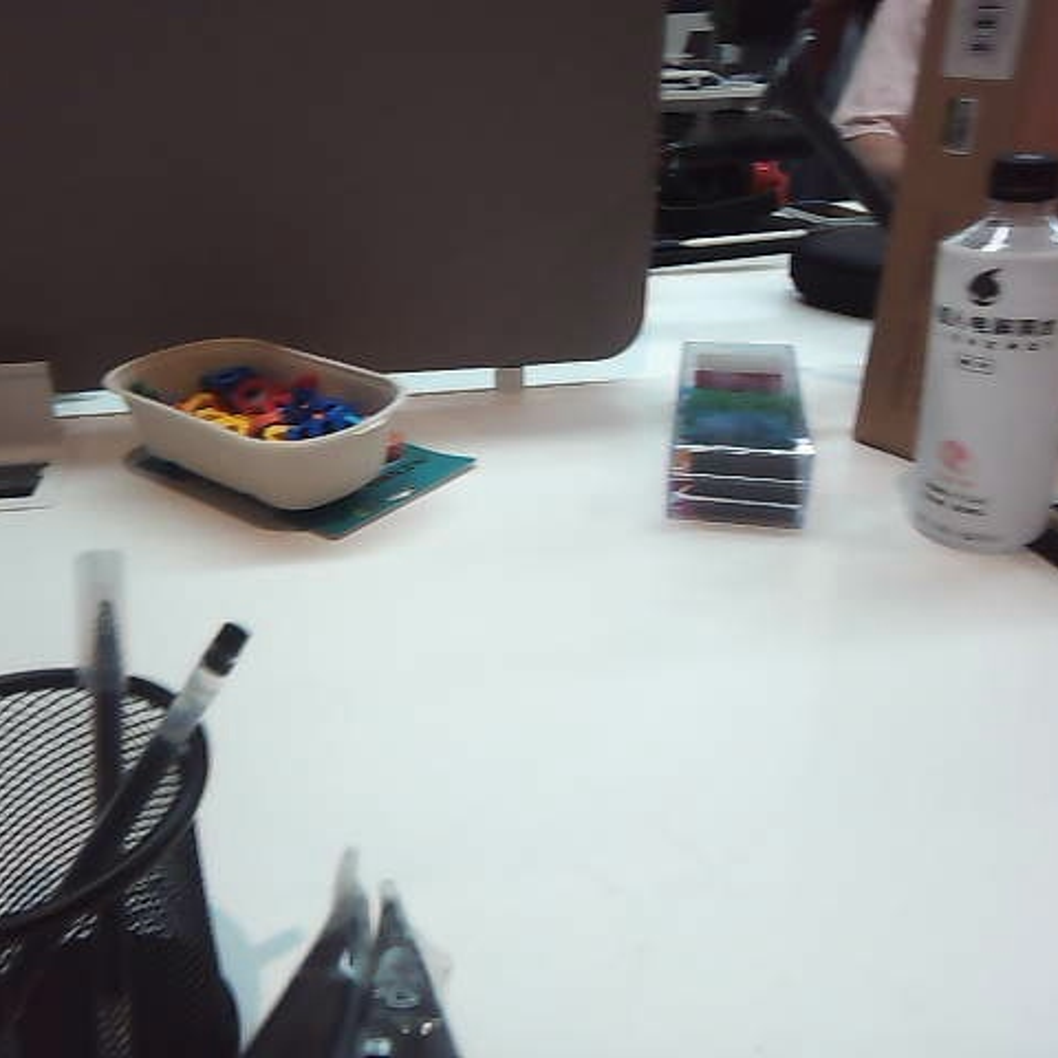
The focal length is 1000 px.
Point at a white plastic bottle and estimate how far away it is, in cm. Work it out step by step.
Position in the image: (997, 364)
Endpoints: (968, 549), (1034, 153)
Span in the image = √((1034 − 968)² + (549 − 153)²) = 401 px
Physical span ≈ 19.0 cm
Distance from the camera = focal length × physical span / span in the image = 1000 × 19.0 / 401 = 47.4 cm
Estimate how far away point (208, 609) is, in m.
0.48
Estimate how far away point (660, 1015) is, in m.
0.28
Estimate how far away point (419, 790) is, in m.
0.36
